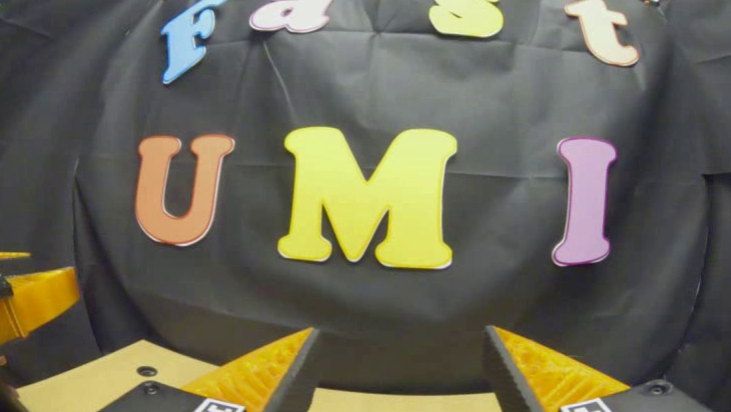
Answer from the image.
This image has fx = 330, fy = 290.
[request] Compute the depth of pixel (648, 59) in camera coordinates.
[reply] 529 millimetres
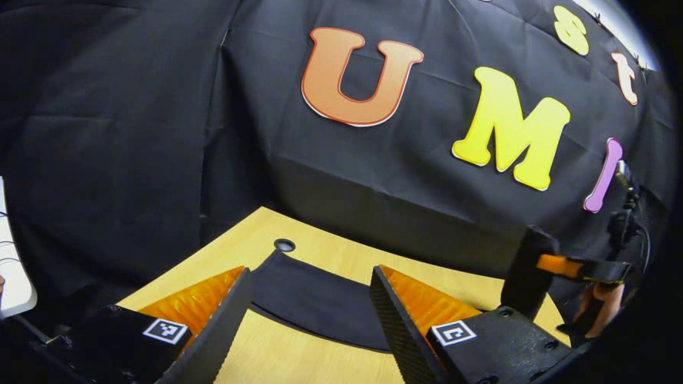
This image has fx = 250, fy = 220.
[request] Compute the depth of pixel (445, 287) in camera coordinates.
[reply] 580 millimetres
